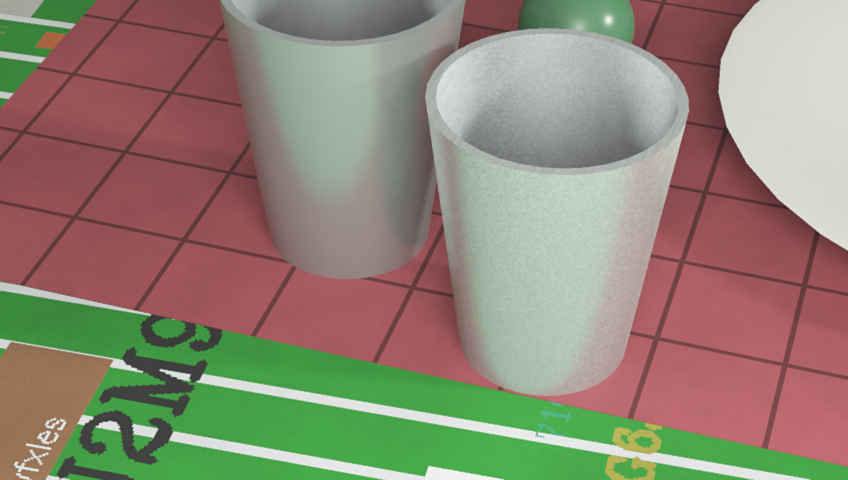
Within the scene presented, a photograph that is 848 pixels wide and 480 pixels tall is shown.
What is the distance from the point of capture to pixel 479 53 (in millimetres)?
534

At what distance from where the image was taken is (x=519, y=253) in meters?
0.506

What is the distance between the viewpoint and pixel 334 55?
524 mm

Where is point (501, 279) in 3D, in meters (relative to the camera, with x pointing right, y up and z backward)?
(0.022, -0.011, -0.517)

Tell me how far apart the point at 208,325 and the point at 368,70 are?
101mm

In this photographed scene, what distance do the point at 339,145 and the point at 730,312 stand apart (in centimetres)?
13.6

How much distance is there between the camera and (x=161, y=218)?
61.5cm

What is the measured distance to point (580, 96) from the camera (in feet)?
1.795

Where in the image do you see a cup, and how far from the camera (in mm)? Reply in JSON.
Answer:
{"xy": [551, 227], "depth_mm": 497}

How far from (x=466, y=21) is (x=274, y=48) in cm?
19.8

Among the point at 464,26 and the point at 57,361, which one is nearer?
the point at 57,361

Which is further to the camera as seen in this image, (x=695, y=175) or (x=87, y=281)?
(x=695, y=175)

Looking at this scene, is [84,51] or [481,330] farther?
[84,51]

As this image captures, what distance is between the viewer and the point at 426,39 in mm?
533

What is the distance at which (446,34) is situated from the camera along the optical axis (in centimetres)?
54.1

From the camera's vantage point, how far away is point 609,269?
1.686 ft

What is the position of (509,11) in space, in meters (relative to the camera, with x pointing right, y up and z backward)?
(0.034, 0.090, -0.721)
